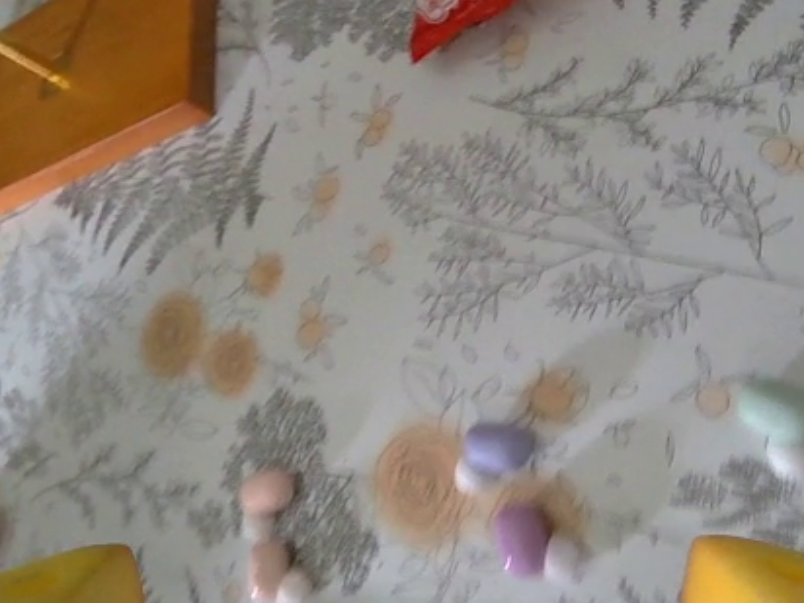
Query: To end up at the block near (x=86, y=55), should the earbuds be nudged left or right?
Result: Left
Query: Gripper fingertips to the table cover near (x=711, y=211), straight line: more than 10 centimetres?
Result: Yep
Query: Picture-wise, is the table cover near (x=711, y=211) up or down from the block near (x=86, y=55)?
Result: Down
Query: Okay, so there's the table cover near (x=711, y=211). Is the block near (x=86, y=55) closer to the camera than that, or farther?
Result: Farther
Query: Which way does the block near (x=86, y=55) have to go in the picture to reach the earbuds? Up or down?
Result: Down
